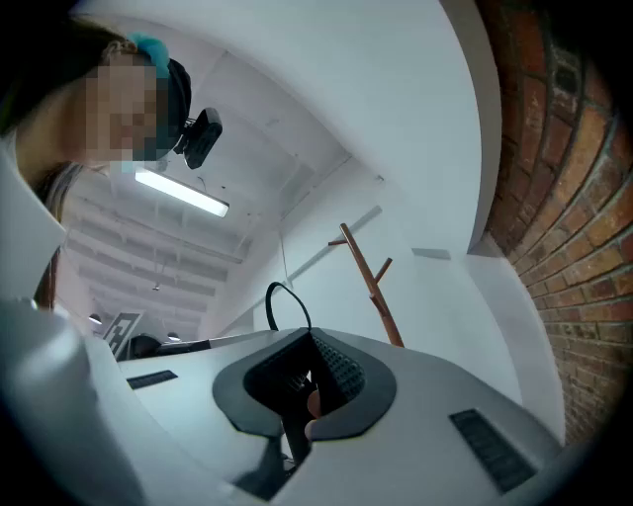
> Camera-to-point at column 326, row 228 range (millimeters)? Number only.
1469
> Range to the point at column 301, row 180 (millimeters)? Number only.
1954
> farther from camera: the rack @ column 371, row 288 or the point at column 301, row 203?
point at column 301, row 203
